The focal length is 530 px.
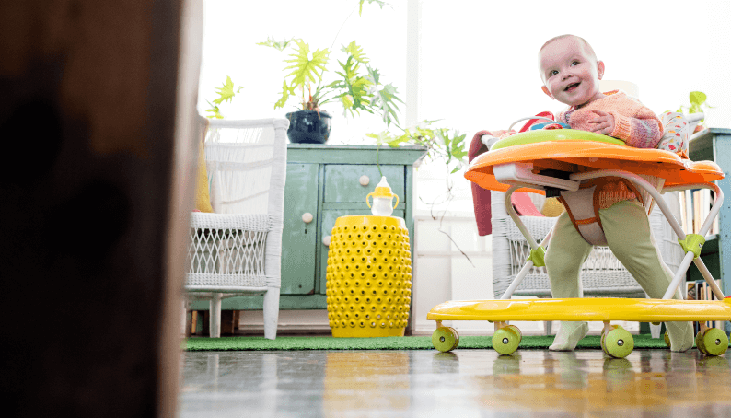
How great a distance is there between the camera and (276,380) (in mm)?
686

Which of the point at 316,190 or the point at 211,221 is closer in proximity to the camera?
the point at 211,221

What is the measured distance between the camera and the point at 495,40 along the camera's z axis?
3.56 m

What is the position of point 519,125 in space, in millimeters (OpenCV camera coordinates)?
(1007, -544, 3486)

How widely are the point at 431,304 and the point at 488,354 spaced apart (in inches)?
69.5

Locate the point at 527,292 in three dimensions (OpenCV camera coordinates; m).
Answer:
(0.61, 0.31, 2.00)

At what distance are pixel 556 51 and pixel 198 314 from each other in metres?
2.02

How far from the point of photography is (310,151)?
100 inches

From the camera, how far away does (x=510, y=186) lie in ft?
4.65

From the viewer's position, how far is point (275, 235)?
6.47ft

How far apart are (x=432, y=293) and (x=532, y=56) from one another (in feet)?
5.59

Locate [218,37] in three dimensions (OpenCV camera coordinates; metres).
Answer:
(-0.91, -1.06, 3.30)

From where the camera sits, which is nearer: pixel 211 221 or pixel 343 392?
pixel 343 392

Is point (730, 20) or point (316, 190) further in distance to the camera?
point (730, 20)

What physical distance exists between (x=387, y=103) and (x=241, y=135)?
2.58 feet

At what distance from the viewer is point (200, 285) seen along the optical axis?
1.84 metres

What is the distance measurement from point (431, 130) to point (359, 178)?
1.52 feet

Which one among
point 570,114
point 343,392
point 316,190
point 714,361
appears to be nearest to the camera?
point 343,392

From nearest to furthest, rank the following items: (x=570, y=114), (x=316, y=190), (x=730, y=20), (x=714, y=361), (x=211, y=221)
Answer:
(x=714, y=361) → (x=570, y=114) → (x=211, y=221) → (x=316, y=190) → (x=730, y=20)

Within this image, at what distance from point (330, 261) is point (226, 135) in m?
0.70

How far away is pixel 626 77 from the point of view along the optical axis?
346 centimetres

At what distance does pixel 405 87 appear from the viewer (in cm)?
349

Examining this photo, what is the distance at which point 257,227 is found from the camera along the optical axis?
195 cm
